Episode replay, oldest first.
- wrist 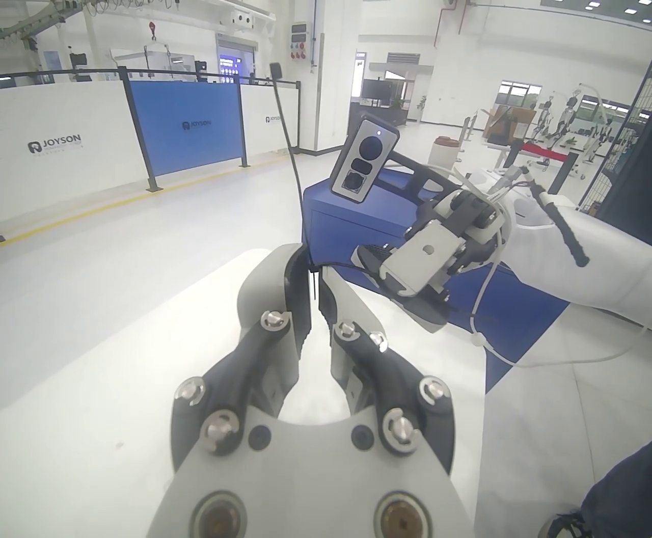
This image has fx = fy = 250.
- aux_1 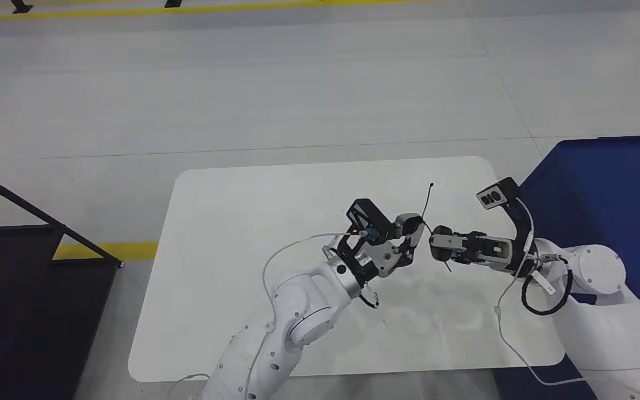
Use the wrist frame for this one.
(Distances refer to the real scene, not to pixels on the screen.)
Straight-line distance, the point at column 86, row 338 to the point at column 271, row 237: 1.3 metres.
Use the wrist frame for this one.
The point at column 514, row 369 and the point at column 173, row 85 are 3.8 metres apart.
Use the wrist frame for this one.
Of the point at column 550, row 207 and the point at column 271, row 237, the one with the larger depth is the point at column 271, row 237.
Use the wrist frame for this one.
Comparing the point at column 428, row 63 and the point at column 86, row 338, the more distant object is the point at column 428, row 63.
